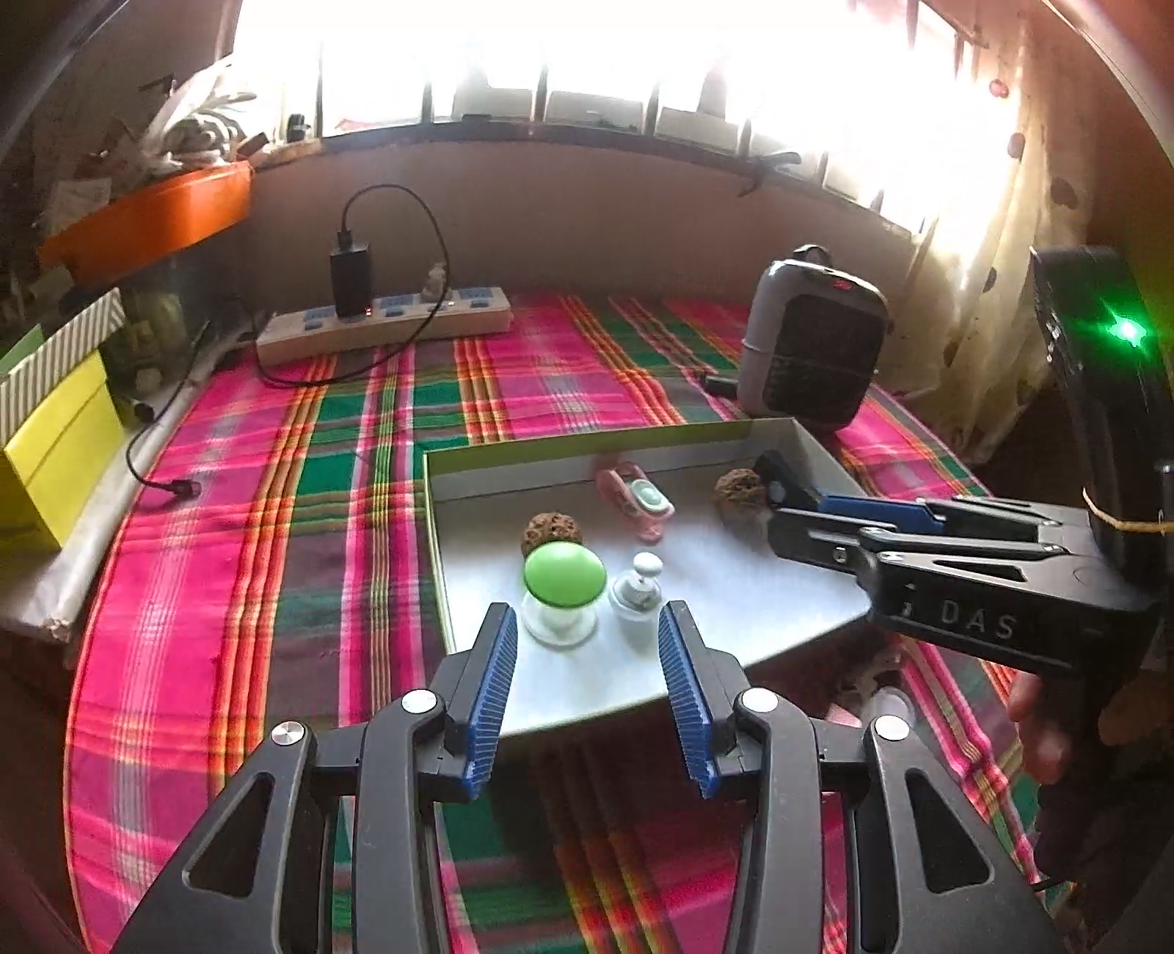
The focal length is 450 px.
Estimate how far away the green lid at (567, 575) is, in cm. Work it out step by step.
Real size ~ 3.3 cm
Endpoints: (523, 575), (606, 575)
Size in the image = 606 - 523 = 83 px
Distance from the camera = focal length * real size / size in the image = 450 * 3.3 / 83 = 17.9 cm
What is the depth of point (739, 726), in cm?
7.4
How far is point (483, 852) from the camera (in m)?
0.121
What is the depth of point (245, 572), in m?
0.187
